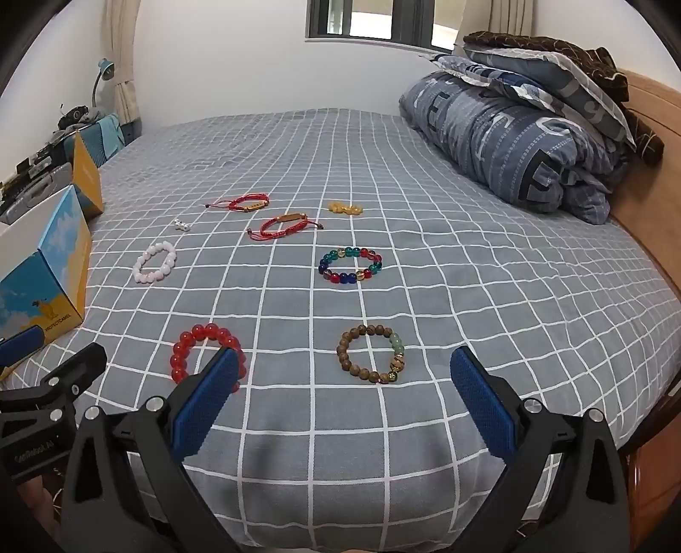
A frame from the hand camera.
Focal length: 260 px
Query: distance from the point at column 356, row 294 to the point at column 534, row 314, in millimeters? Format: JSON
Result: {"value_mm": 207}
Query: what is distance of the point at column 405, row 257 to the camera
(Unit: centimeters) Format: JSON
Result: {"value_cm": 31.7}
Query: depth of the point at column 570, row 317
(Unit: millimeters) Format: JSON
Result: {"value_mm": 234}
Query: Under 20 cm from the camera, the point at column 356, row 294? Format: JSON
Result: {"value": false}
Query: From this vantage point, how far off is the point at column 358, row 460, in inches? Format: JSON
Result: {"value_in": 5.6}
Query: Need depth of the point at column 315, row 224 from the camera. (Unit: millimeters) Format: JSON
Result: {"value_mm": 364}
